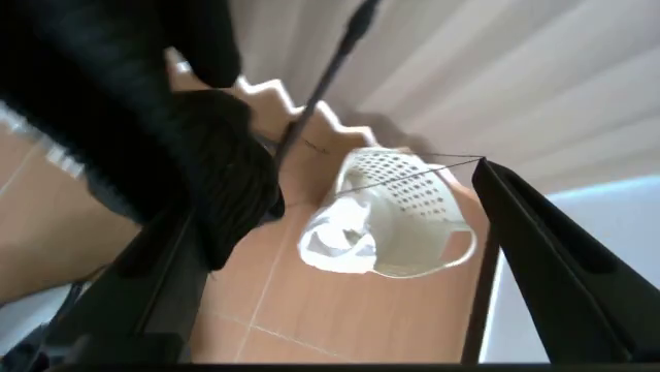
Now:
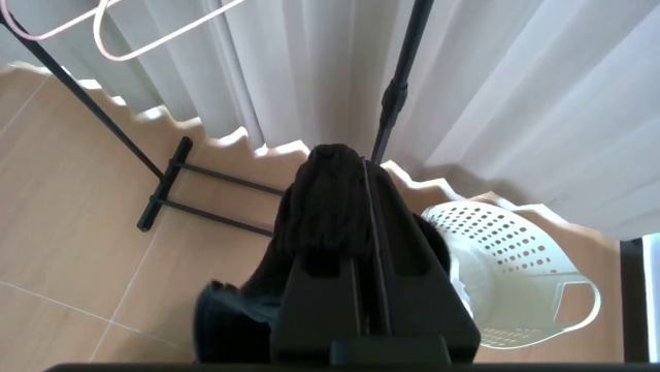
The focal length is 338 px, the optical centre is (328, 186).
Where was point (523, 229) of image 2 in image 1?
[429, 182]
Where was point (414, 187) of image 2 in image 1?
[340, 131]
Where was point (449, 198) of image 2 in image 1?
[370, 146]
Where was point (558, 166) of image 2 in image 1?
[467, 132]
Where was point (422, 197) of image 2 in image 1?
[346, 141]
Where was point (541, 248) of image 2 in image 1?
[440, 199]
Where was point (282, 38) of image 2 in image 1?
out of view
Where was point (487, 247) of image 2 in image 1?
[395, 195]
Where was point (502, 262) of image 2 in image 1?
[405, 210]
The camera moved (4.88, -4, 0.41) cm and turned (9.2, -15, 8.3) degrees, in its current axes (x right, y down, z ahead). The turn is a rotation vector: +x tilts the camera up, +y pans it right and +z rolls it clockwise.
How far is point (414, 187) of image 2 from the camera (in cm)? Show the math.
Match in image 1: (340, 131)
Lens distortion: small
With the camera's turn undone = (340, 131) rotated by (-9.2, 15, -8.3) degrees = (426, 177)
Shift in x = 426 - 414 = 12 px
Pixels from centre = 426 - 328 = 98 px
Depth = (focal length · move right - pixels from centre · move ahead) / shift = (338 · 4.88 - 98 · 0.41) / 12 = (1649.44 - 40.18) / 12 = 1609.26 / 12 = 134.1 cm
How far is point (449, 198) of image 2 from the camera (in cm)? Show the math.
Match in image 1: (370, 146)
Lens distortion: small
With the camera's turn undone = (370, 146) rotated by (-9.2, 15, -8.3) degrees = (461, 187)
Shift in x = 461 - 449 = 12 px
Pixels from centre = 461 - 328 = 133 px
Depth = (focal length · move right - pixels from centre · move ahead) / shift = (338 · 4.88 - 133 · 0.41) / 12 = (1649.44 - 54.53) / 12 = 1594.91 / 12 = 132.9 cm
